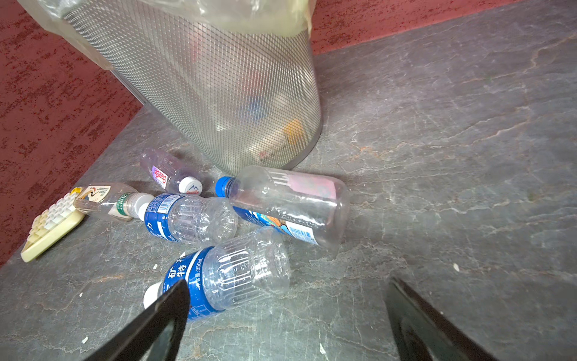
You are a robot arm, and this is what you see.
1. After applying np.flipud to the image, which would appear lower, the pink-labelled bottle at (169, 171) or the blue-labelled bottle at (239, 272)? Return JSON.
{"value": "the pink-labelled bottle"}
2. Flicking between left and right images of a stereo camera here, which would appear to jump less: the blue-labelled bottle at (239, 272) or the pink-labelled bottle at (169, 171)? Return JSON.
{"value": "the pink-labelled bottle"}
3. Scanning the photo from top to bottom, which of the pink-labelled bottle at (169, 171) or the blue-labelled bottle at (239, 272) would you reach last? Return JSON.
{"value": "the blue-labelled bottle"}
4. Would the lens need a longer focus distance for the blue-labelled bottle at (239, 272) than for the pink-labelled bottle at (169, 171)? Return JSON.
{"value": "no"}
